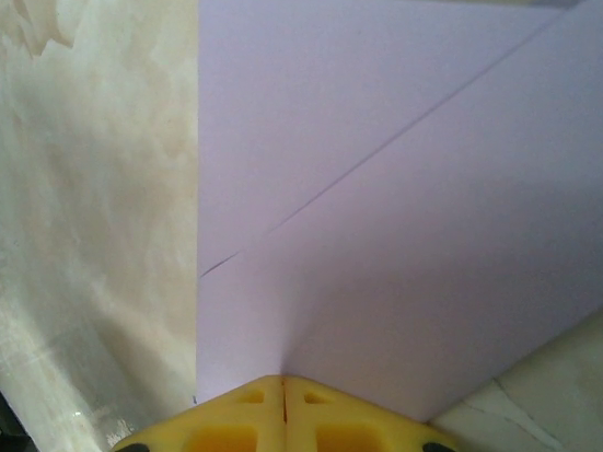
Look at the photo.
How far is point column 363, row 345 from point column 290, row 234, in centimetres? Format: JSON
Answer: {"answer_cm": 2.4}
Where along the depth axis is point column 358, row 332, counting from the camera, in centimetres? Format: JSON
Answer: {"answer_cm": 7.5}
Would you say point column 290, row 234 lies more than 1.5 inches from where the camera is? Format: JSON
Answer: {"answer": true}
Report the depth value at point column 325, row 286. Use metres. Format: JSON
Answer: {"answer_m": 0.078}
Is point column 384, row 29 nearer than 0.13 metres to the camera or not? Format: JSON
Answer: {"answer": true}
